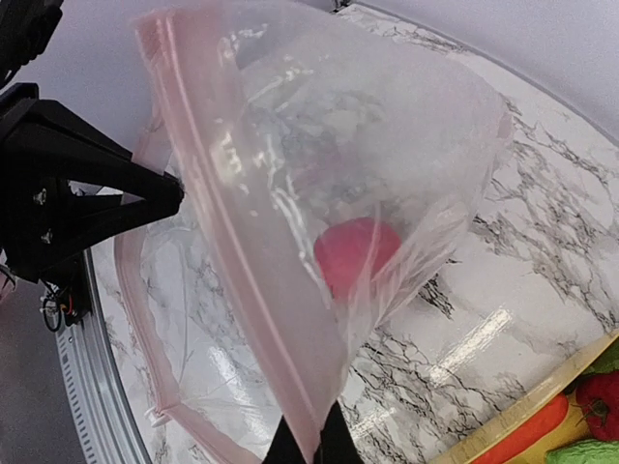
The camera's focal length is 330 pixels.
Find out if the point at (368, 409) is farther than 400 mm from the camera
No.
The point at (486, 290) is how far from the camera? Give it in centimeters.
28.5 cm.
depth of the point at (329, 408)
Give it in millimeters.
77 mm.
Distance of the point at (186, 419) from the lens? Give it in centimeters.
32.3 cm.
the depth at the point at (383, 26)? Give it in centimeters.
51.5 cm.
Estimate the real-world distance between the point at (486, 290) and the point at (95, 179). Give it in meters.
0.321 m.
